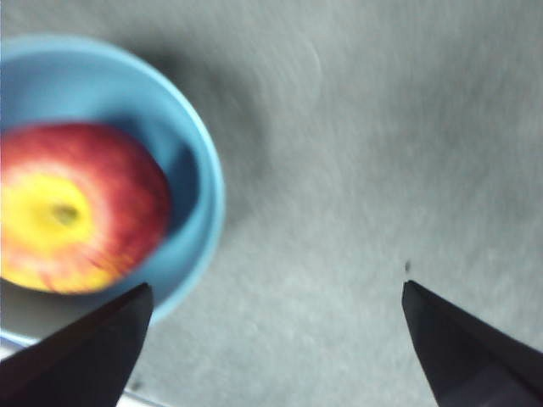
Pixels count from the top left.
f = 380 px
**Question:** The apple, left of the hand or right of it?
**Answer:** Left.

**Question:** tcp to the blue bowl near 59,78 along the approach axis, how far
In centimeters, please. Roughly is fine.
**Answer:** 7 cm from the fingertips.

**Question:** Does the blue bowl appear on the right-hand side relative to the gripper? Return a boolean.
**Answer:** false

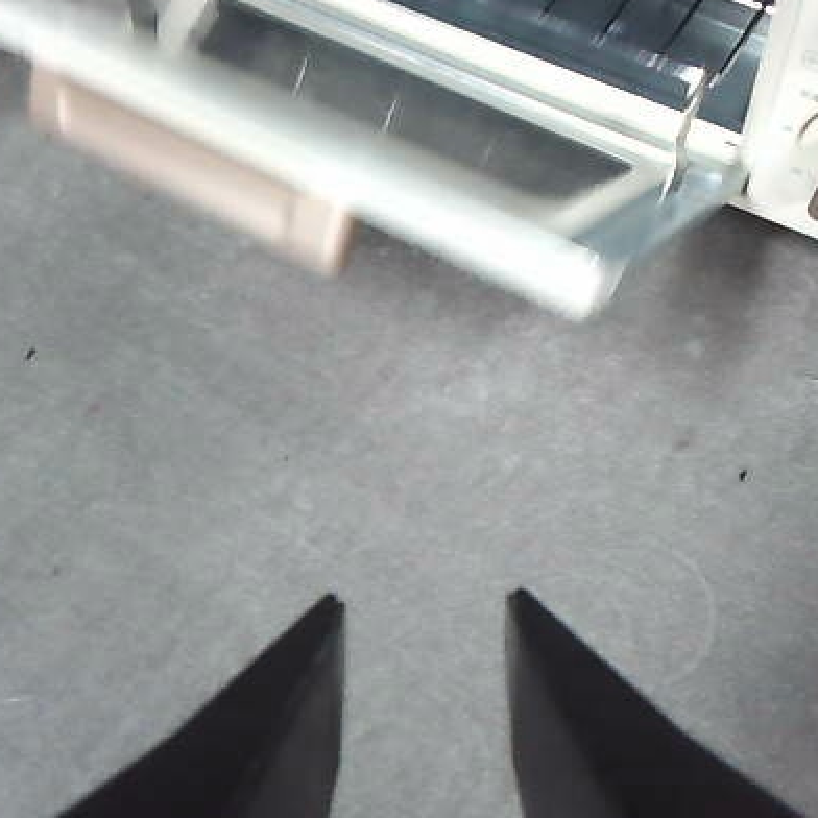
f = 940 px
**Question:** The beige handle near 291,222, left of the hand or right of it?
**Answer:** Left.

**Question:** tcp to the beige handle near 291,222 along the approach axis, how far
In centimeters, please. Roughly is fine.
**Answer:** 17 cm from the fingertips.

